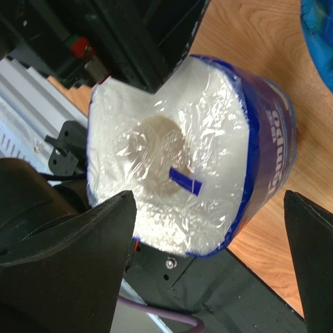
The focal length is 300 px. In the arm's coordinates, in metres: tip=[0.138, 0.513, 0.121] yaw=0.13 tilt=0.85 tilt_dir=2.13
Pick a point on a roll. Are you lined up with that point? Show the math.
Roll: at (195, 174)
Going straight down, the gripper lands at: (208, 199)
Error right in the image ~ -0.002 m
Error up in the image ~ 0.013 m
Image right, in the arm's axes = (cos(yaw), sin(yaw)) = (cos(0.13), sin(0.13)) = (0.992, 0.130)
Image up, in the arm's axes = (-sin(yaw), cos(yaw)) = (-0.130, 0.992)
Move = error right * image right + error up * image up = -0.002 * (0.992, 0.130) + 0.013 * (-0.130, 0.992) = (-0.004, 0.013) m
Target = tip + move = (0.138, 0.513) + (-0.004, 0.013) = (0.134, 0.526) m
Length of the move = sqrt((-0.004)**2 + 0.013**2) = 0.014 m
Lined up (within 0.02 m)? 0.014 < 0.02, so yes
